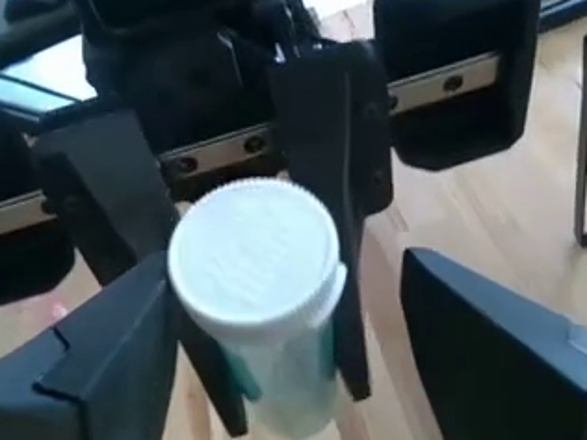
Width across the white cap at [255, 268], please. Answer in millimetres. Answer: 26
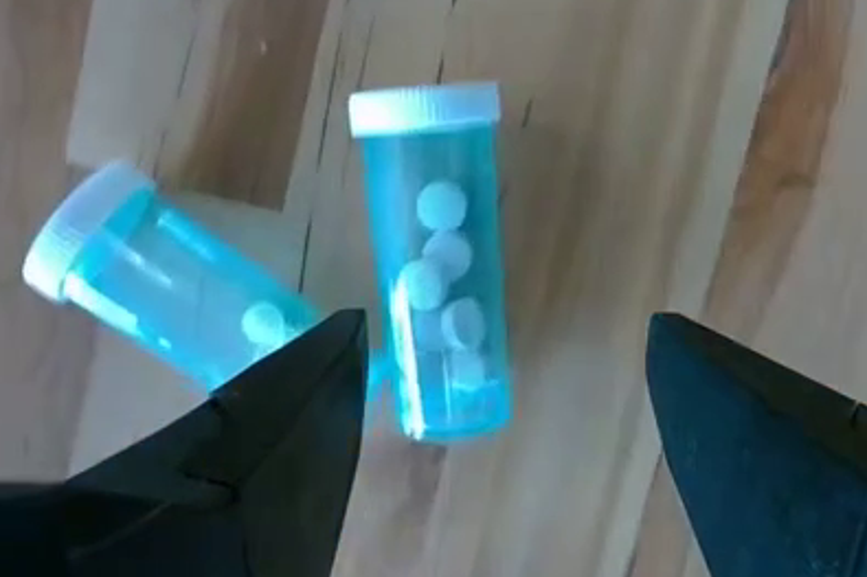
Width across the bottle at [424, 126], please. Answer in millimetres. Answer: 24
